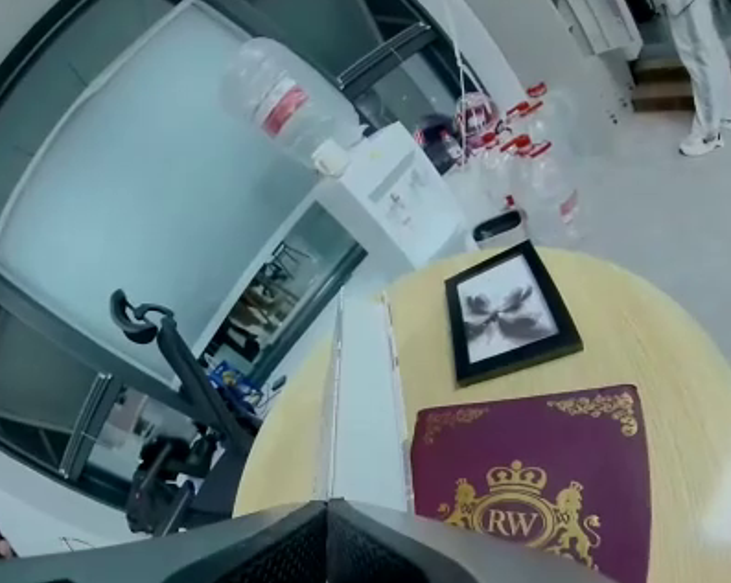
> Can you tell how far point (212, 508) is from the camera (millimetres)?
Approximately 762 mm.
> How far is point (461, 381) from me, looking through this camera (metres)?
I'd estimate 0.246 m.
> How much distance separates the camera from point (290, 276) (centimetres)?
Looks like 164.6 cm.
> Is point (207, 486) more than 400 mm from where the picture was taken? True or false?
True
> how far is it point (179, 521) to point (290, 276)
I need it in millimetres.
Roughly 1364 mm in a straight line.
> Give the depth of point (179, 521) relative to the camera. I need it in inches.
Depth: 17.3 in.
